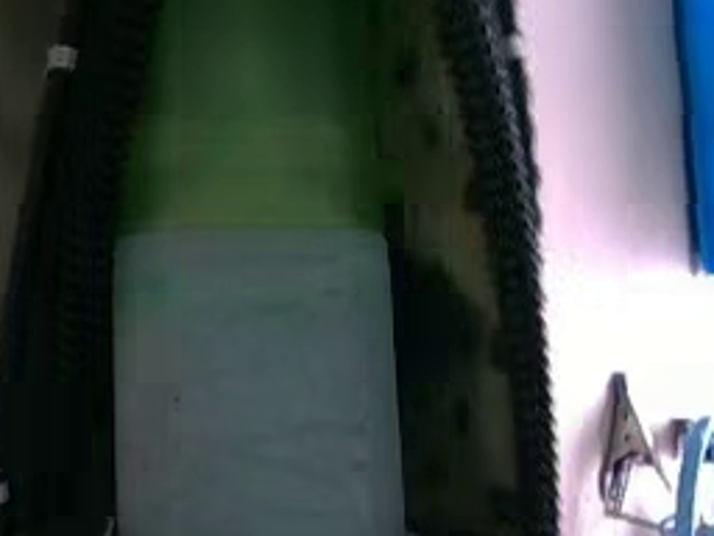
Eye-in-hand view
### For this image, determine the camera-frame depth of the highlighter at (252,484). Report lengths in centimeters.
8.2 centimeters.

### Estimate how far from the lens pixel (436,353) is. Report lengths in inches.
3.7 inches.

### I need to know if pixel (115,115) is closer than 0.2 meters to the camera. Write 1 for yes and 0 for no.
1

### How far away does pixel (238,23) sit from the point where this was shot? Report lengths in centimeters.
9.0 centimeters.

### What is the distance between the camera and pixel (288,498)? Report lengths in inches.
3.2 inches.

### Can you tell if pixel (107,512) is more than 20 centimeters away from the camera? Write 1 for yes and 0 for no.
0

